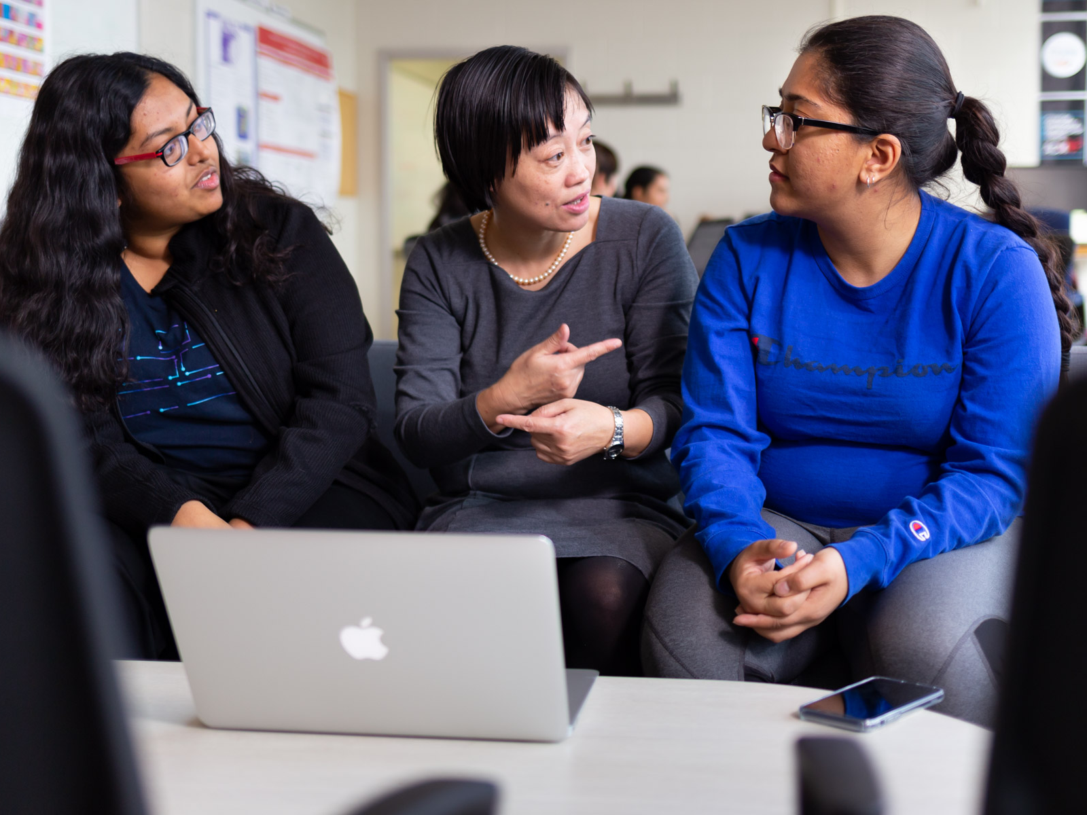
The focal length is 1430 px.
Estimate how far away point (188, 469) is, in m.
1.861
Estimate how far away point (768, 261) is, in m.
1.767
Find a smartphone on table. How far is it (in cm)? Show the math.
Location: (869, 703)
Edge pixels: (796, 714), (941, 690)
Size in the image = √((941 − 796)² + (714 − 690)²) = 147 px
Physical size ≈ 12.1 cm
Depth = focal length × physical size / size in the image = 1430 × 12.1 / 147 = 117.7 cm
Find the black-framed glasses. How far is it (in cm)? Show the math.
Location: (798, 123)
Edge pixels: (762, 123), (880, 134)
Size in the image = √((880 − 762)² + (134 − 123)²) = 119 px
Physical size ≈ 14.0 cm
Depth = focal length × physical size / size in the image = 1430 × 14.0 / 119 = 168.2 cm
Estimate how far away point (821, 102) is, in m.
1.670
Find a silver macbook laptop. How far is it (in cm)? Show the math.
Location: (369, 631)
Edge pixels: (167, 605), (594, 674)
Size in the image = √((594 − 167)² + (674 − 605)²) = 433 px
Physical size ≈ 34.2 cm
Depth = focal length × physical size / size in the image = 1430 × 34.2 / 433 = 112.9 cm
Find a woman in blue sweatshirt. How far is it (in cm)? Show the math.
Location: (863, 388)
Edge pixels: (809, 667), (907, 22)
Size in the image = √((907 − 809)² + (667 − 22)²) = 652 px
Physical size ≈ 76.3 cm
Depth = focal length × physical size / size in the image = 1430 × 76.3 / 652 = 167.3 cm
